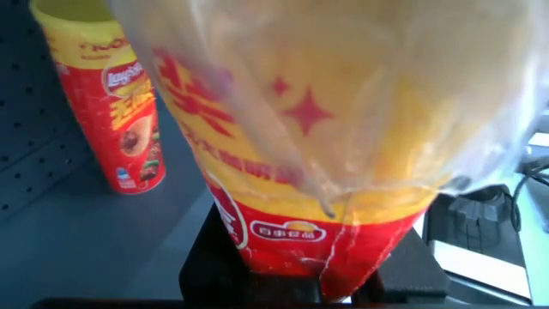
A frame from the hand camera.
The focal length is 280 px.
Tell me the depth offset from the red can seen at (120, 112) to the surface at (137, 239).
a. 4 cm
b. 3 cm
a
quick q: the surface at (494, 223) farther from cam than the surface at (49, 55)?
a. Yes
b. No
a
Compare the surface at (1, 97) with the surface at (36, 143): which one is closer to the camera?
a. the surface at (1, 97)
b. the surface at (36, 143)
a
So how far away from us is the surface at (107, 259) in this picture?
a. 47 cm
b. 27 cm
b
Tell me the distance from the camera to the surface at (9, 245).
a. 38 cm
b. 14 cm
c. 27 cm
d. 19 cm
c
